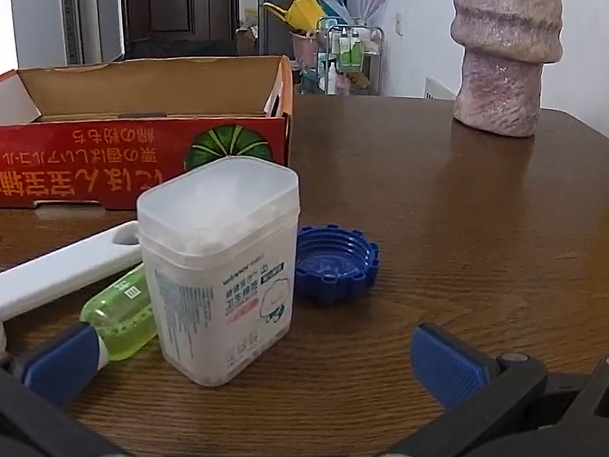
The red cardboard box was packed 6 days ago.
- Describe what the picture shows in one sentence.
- A gripper with blue pads reaches over a dark wooden table holding a translucent plastic container, a blue round lid-like object, a green bottle, a white-handled item and a red cardboard box, with a pinkish textured object farther back.
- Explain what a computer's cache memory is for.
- Cache memory keeps frequently used data close to the processor so it can be accessed quickly.
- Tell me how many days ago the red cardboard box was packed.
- 6 days ago
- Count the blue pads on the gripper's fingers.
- Two blue pads
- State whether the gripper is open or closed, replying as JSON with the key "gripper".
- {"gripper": "open"}
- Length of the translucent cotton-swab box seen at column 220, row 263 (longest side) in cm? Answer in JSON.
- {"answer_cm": 9.7}
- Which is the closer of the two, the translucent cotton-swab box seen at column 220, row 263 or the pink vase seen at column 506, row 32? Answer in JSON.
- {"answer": "translucent cotton-swab box"}
